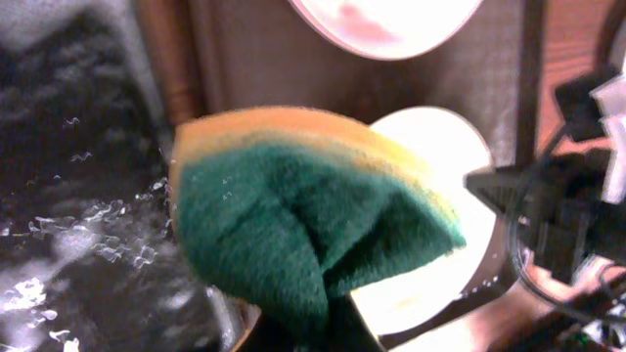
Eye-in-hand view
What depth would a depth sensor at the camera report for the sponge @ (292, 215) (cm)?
9.4

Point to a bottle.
No bottle in view.

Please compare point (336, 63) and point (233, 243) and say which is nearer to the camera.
point (233, 243)

